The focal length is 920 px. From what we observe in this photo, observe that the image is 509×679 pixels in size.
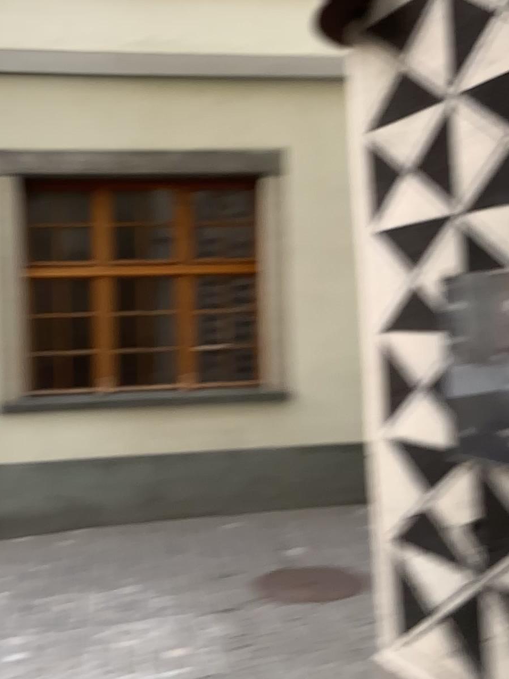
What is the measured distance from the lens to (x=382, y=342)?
2.30 m

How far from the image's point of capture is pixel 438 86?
6.69 feet

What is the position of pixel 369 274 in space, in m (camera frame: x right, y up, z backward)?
(0.30, 0.17, -2.41)

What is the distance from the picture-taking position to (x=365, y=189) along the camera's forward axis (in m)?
2.33

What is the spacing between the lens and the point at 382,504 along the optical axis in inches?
91.0

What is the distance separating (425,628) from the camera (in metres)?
2.22

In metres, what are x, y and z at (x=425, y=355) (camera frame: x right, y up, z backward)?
(0.40, -0.04, -2.13)

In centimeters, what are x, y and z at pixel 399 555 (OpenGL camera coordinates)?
(35, -53, -227)

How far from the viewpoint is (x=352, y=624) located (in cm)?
496

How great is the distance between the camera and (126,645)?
16.0ft

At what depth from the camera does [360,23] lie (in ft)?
7.69

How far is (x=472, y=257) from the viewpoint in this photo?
1.96m

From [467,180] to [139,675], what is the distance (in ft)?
10.8
